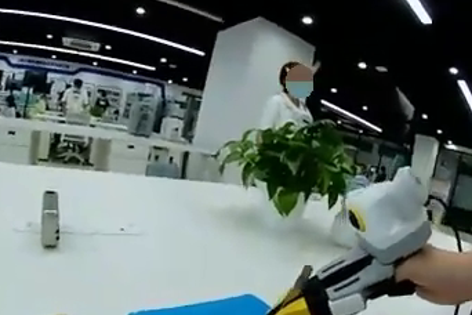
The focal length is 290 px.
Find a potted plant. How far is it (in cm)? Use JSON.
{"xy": [298, 162], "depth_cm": 70.1}
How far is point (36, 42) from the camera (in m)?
4.242
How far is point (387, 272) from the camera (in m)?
0.221
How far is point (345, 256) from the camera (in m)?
0.290
